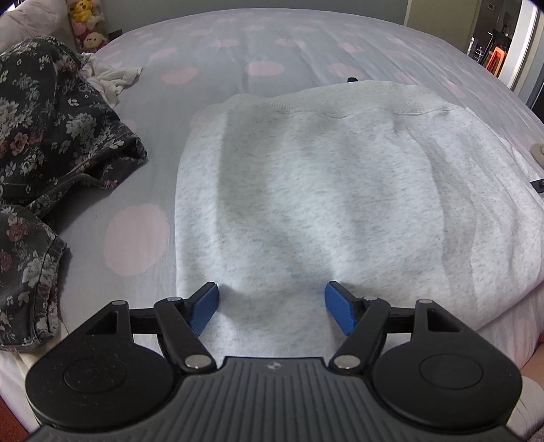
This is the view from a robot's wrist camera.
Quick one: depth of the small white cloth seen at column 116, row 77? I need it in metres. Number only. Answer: 0.348
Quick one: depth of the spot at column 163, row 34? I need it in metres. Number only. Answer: 0.592
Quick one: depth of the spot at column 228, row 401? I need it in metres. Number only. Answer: 0.047
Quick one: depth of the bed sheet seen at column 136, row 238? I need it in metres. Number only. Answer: 0.198
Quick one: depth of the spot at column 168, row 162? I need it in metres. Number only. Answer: 0.247
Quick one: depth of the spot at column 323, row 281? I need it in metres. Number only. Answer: 0.155
